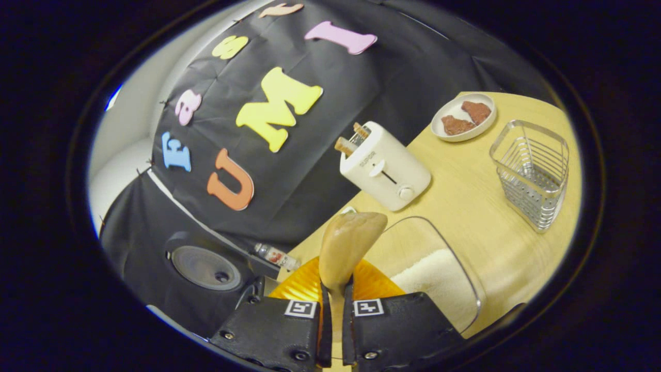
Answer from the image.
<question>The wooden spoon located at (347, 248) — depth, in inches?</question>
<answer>3.5 in</answer>
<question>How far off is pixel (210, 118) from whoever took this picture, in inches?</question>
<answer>24.1 in</answer>
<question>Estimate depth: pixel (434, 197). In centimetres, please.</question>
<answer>28.7 cm</answer>
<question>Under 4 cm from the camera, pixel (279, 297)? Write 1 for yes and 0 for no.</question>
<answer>0</answer>
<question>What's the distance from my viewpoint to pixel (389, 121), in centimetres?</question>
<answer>54.7 cm</answer>
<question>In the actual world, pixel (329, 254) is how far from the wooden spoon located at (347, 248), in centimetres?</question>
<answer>1.2 cm</answer>
